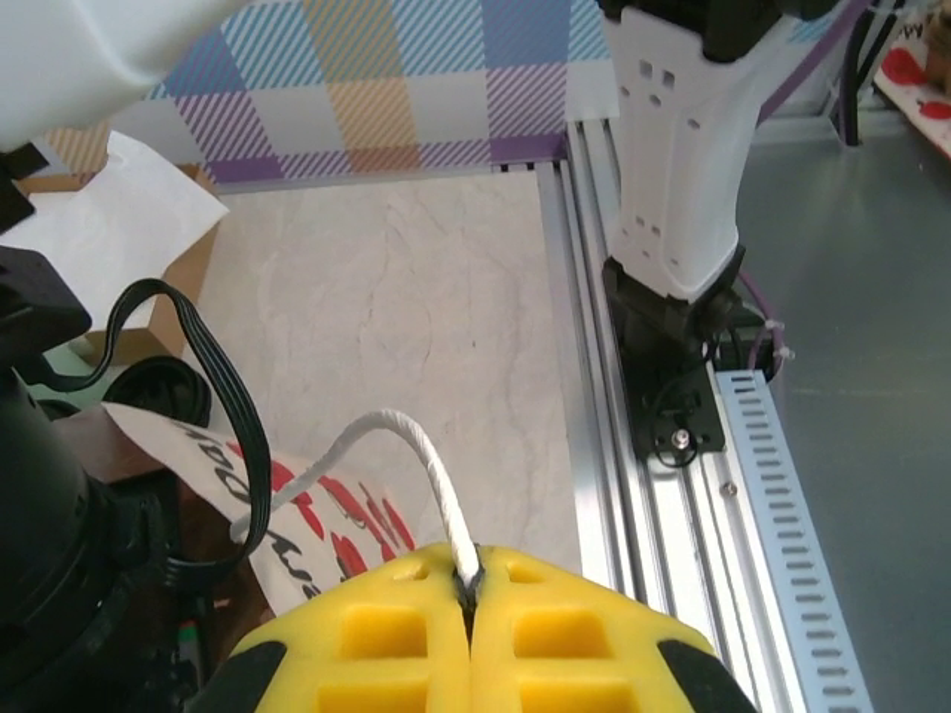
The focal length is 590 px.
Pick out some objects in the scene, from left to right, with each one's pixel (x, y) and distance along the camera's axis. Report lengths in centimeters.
1. white paper sheet: [140, 211]; 58.1 cm
2. cardboard box: [162, 334]; 52.0 cm

